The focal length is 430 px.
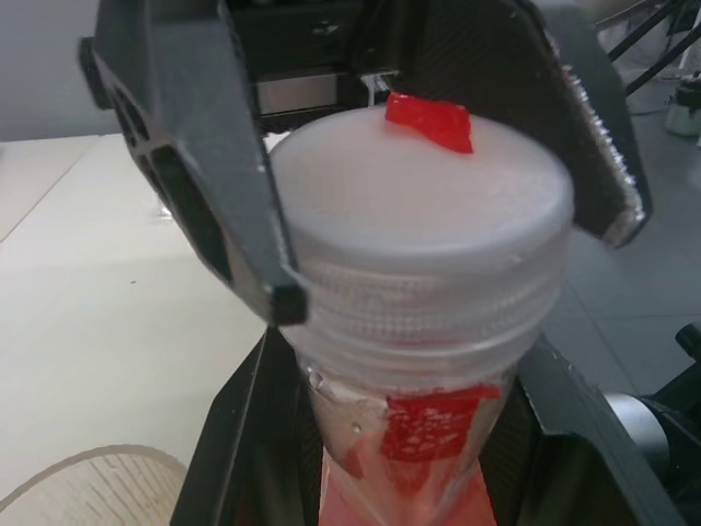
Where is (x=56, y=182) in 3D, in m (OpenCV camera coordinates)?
(-0.344, -0.091, 0.497)

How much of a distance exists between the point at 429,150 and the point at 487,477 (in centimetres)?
5.1

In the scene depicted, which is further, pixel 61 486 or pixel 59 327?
pixel 59 327

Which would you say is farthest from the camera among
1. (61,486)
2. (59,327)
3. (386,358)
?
(59,327)

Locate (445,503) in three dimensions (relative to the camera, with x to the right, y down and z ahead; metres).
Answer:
(0.015, 0.039, 0.068)

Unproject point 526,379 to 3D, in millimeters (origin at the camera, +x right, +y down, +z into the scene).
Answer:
(25, 17, 60)

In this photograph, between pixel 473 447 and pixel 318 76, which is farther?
pixel 318 76

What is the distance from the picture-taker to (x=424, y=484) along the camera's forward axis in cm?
6.3

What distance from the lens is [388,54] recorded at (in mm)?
91

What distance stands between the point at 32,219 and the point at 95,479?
1.296 feet

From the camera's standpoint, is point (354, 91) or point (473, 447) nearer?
point (473, 447)

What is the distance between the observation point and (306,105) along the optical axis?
0.110 meters

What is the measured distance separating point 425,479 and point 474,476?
1.2 cm

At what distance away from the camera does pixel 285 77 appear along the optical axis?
0.103 m

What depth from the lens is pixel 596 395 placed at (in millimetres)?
62

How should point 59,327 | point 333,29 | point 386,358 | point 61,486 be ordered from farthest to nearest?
point 59,327 > point 61,486 > point 333,29 > point 386,358

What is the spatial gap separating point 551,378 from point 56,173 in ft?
1.994

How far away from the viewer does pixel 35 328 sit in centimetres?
31.0

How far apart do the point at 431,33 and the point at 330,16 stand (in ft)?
0.078

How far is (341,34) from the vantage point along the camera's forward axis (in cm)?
9.4

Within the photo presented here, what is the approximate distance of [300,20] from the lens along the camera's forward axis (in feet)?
0.293

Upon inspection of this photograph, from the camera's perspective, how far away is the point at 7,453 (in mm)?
234
